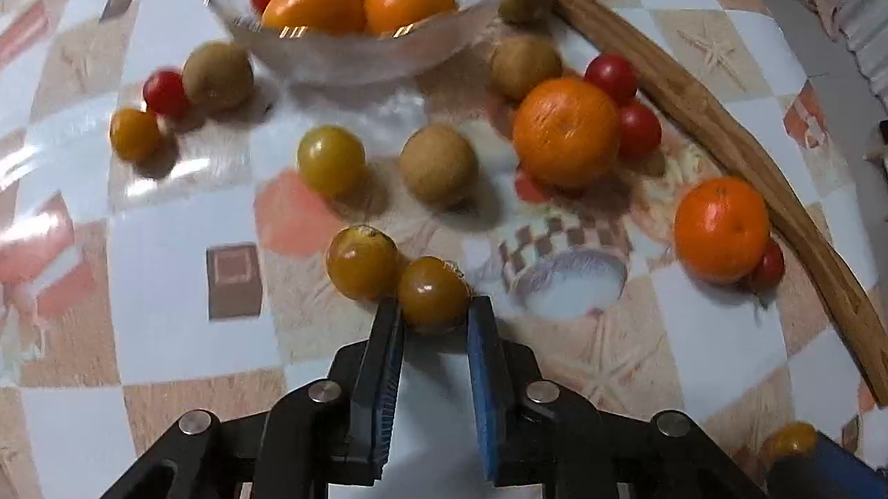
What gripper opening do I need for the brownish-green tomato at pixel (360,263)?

0.9 inches

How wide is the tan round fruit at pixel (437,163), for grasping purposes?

1.0 inches

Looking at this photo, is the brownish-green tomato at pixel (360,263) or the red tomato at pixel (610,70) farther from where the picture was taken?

The red tomato

